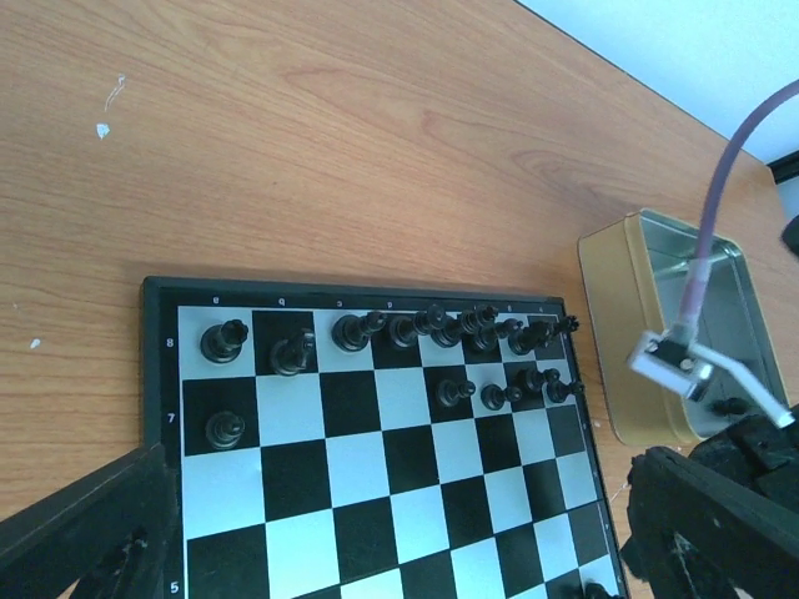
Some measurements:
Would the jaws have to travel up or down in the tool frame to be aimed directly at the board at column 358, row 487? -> down
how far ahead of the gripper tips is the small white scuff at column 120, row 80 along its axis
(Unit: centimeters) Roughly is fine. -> 20 cm
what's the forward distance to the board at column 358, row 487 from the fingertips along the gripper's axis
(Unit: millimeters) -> 104 mm
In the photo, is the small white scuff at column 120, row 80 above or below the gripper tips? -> above
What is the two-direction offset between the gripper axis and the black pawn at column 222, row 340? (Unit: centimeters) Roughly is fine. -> 7 cm to the left, 3 cm down
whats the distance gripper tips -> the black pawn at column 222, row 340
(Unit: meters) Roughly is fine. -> 0.13 m
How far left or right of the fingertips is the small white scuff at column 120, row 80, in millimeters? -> 145 mm to the left
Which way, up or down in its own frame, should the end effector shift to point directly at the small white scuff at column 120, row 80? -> up
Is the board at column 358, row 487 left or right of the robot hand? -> left
